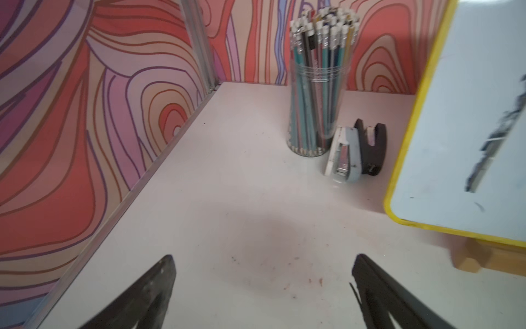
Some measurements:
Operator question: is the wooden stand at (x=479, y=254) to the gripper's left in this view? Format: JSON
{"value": false}
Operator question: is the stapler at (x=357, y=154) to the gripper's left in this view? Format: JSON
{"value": false}
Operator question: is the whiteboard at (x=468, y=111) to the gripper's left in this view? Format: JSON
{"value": false}
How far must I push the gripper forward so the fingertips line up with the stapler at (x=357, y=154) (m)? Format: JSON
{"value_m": 0.194}
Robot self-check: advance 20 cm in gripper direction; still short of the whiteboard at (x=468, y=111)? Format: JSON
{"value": false}
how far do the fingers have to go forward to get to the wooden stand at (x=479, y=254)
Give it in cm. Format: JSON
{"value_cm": 5.9}
